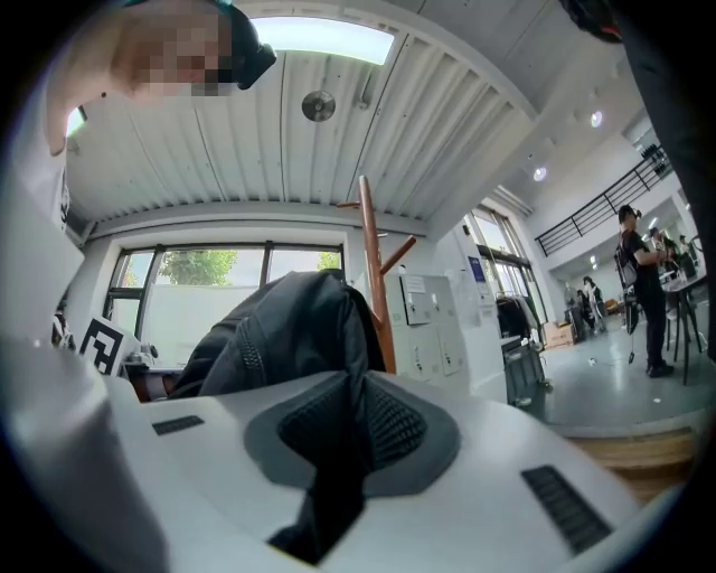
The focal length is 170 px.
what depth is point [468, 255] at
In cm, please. 256.3 cm.
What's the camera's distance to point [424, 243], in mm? 2294 mm.
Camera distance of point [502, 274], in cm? 338.0 cm.
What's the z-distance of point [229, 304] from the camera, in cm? 154.1 cm.
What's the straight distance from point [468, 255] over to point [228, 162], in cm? 346.0 cm.
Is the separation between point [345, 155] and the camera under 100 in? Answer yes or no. Yes.
